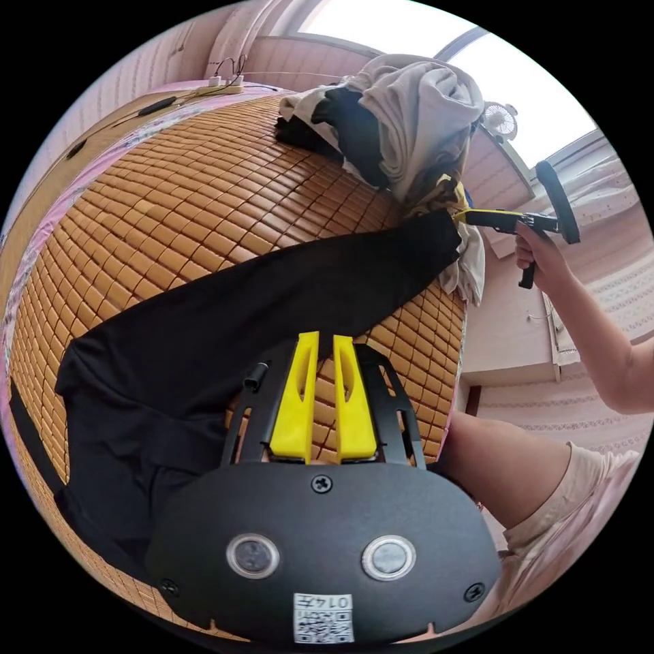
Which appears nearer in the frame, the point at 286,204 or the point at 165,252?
the point at 165,252

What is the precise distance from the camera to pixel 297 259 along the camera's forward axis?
252 mm

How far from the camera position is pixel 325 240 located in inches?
10.91

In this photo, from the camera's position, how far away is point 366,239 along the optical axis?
307 mm

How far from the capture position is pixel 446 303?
36.4 centimetres

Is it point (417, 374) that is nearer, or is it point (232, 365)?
point (232, 365)

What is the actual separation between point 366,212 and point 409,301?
0.642 feet

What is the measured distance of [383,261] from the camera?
0.307 metres

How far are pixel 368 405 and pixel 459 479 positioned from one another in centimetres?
44.6

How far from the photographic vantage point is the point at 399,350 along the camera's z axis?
0.947 feet

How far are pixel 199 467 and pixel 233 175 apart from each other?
1.445ft

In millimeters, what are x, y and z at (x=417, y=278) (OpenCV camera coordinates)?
(163, -104, 329)

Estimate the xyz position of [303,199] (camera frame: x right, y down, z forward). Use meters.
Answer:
(-0.047, -0.234, 0.287)

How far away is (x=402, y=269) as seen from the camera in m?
0.318

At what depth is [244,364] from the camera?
0.200 meters

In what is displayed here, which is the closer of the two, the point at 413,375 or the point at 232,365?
the point at 232,365

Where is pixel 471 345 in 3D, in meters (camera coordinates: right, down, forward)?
(0.987, 0.083, 1.130)

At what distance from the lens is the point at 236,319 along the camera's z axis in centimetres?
20.6

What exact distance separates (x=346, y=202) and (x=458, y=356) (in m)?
0.382

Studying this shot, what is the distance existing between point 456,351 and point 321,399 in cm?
30.0

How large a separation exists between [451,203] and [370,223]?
177mm
